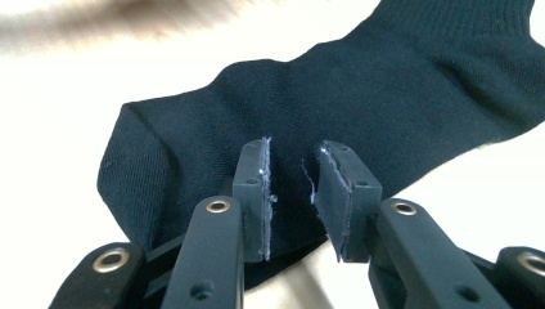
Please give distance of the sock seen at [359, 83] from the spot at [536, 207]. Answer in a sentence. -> The real-world distance between the sock seen at [359, 83] and the spot at [536, 207] is approximately 8.6 cm.
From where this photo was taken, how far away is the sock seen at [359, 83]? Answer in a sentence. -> The sock seen at [359, 83] has a depth from the camera of 13.1 cm.
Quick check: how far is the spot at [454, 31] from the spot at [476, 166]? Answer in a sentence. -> Measured in 3D, the distance from the spot at [454, 31] to the spot at [476, 166] is 8.3 cm.
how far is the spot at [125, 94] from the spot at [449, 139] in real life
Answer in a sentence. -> The distance separating the spot at [449, 139] and the spot at [125, 94] is roughly 15.0 cm.
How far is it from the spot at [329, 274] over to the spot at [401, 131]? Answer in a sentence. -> In the real scene, the spot at [329, 274] and the spot at [401, 131] are separated by 6.3 cm, point to point.
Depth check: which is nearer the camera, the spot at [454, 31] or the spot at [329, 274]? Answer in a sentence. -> Between the spot at [454, 31] and the spot at [329, 274], the one closer to the camera is the spot at [329, 274].
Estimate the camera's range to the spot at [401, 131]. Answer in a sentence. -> The spot at [401, 131] has a depth from the camera of 11.3 cm.
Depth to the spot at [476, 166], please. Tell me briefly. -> The spot at [476, 166] is at a depth of 11.7 cm.
